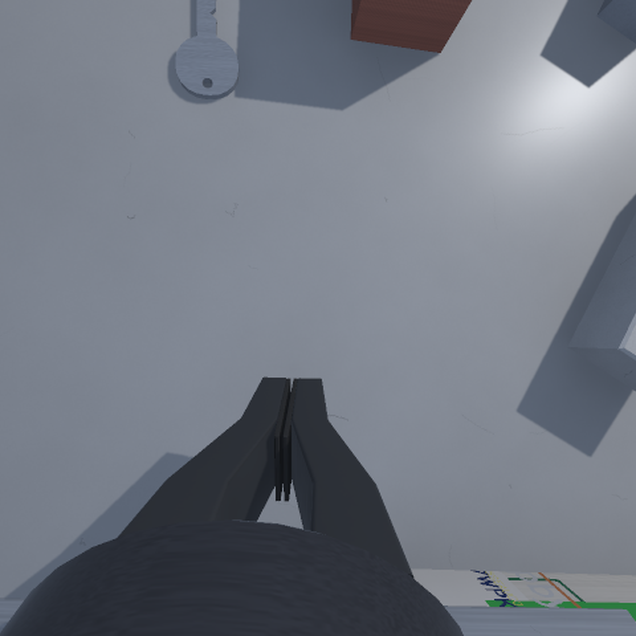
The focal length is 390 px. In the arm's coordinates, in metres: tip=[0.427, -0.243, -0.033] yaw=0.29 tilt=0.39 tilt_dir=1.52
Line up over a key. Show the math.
Key: at (207, 58)
Where the gripper would land: (288, 393)
Error right in the image ≈ -0.036 m
Error up in the image ≈ 0.129 m
Image right, in the arm's axes = (cos(yaw), sin(yaw)) = (cos(0.29), sin(0.29)) = (0.958, 0.286)
Image up, in the arm's axes = (-sin(yaw), cos(yaw)) = (-0.286, 0.958)
Move = error right * image right + error up * image up = -0.036 * (0.958, 0.286) + 0.129 * (-0.286, 0.958) = (-0.071, 0.113) m
Target = tip + move = (0.427, -0.243) + (-0.071, 0.113) = (0.356, -0.130) m
Length of the move = sqrt((-0.071)^2 + 0.113^2) = 0.133 m
Lined up already (within 0.02 m)? 0.133 >= 0.02, so no
